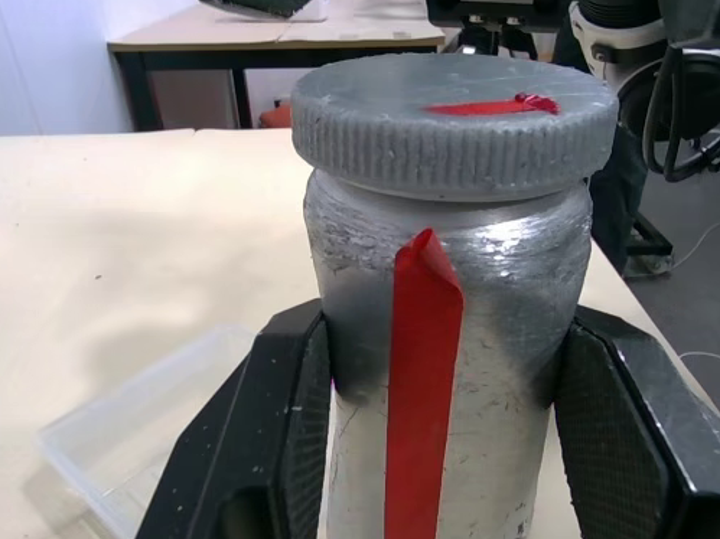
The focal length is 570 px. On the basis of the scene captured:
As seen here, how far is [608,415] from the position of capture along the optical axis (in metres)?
0.070

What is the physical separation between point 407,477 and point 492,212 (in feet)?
0.144

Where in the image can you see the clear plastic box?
(127, 440)

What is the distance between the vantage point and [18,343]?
375 millimetres

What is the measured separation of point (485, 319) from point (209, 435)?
0.037 metres

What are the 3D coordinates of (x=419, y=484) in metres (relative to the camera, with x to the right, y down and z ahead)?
(0.009, 0.033, 0.087)

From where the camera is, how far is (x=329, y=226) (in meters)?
0.079

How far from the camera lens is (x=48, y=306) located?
0.409m

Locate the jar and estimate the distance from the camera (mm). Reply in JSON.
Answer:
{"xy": [443, 425], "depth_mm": 82}

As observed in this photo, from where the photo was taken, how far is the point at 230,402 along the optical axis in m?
0.070

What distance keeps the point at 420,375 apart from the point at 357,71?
4.7cm

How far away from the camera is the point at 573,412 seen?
0.273 ft

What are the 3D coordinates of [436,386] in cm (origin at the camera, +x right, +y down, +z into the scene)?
(1.1, 1.6, 7.9)

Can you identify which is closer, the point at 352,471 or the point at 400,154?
the point at 400,154

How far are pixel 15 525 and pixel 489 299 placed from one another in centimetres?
27.5

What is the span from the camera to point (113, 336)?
37.5cm

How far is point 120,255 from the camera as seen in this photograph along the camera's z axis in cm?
46.8

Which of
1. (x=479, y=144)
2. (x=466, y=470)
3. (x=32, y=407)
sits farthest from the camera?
(x=32, y=407)

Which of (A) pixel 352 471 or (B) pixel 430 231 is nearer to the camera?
(B) pixel 430 231
